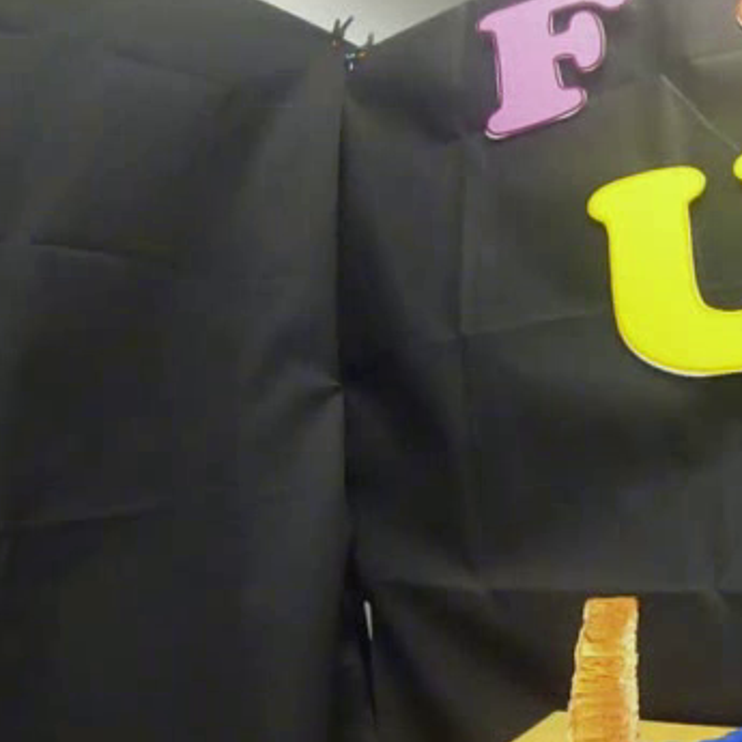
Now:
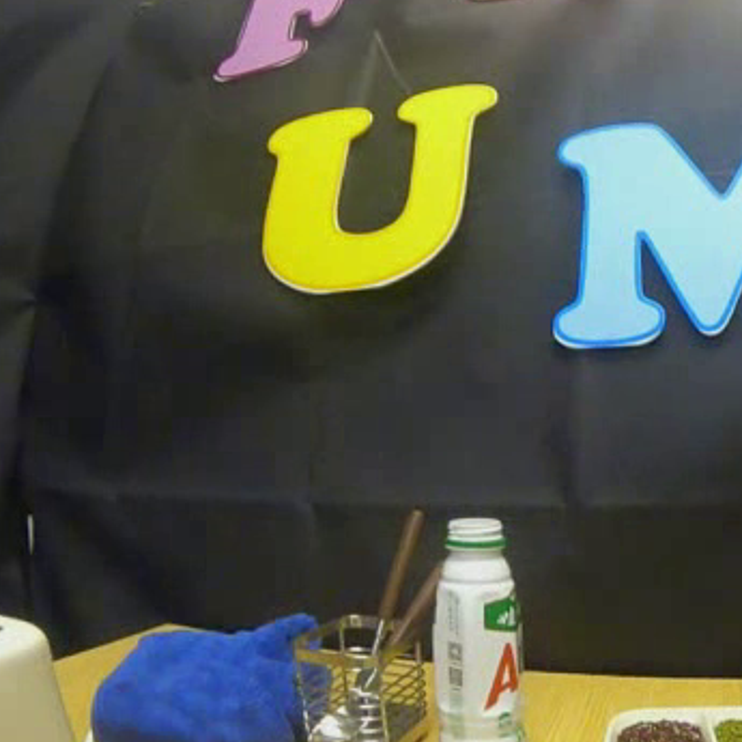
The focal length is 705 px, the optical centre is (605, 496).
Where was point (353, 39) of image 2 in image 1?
[637, 86]
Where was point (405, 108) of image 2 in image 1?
[740, 167]
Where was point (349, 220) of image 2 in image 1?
[714, 294]
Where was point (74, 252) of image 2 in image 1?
[376, 335]
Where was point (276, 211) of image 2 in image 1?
[623, 286]
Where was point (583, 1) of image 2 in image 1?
out of view
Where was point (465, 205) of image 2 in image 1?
out of view
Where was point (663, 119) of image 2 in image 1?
out of view
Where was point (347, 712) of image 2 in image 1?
out of view
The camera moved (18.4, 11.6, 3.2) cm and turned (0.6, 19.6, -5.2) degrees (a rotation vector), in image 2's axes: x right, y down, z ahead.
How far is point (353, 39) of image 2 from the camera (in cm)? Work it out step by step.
Match in image 1: (637, 86)
Lens distortion: too large to triangulate
Depth by eye ≈ 73.1 cm
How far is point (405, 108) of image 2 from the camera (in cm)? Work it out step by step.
Match in image 1: (740, 167)
Lens distortion: too large to triangulate
Depth by eye ≈ 71.6 cm
